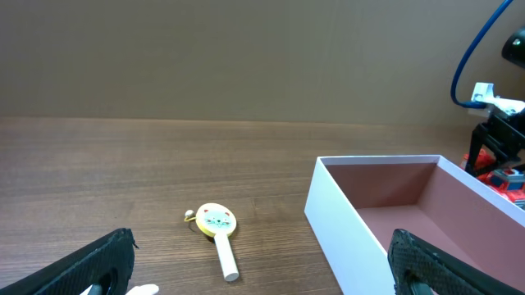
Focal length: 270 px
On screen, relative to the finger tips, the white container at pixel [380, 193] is higher.
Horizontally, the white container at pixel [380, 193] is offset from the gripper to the right.
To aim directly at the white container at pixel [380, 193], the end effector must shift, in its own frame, down.
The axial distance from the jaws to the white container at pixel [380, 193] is 242 millimeters.
